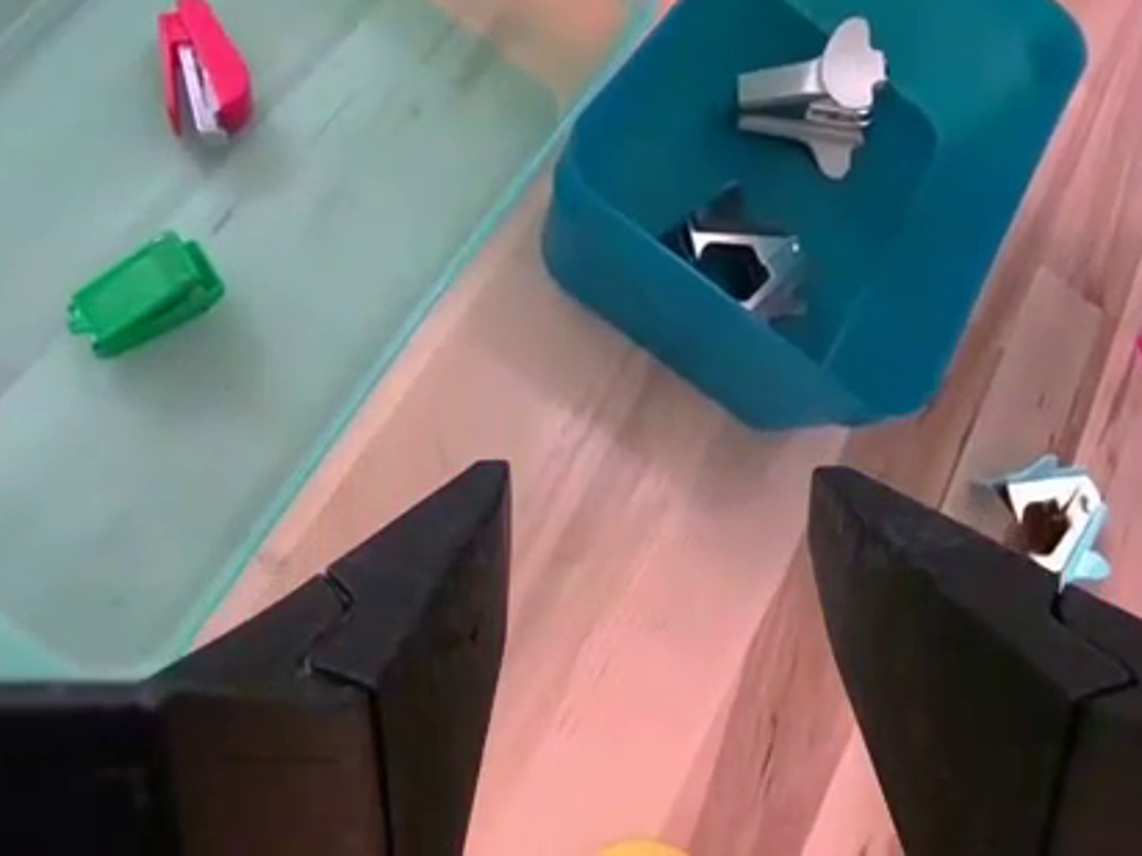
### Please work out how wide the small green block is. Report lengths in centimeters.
2.2

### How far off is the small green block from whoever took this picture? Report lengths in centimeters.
24.2

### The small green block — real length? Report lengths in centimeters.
3.8

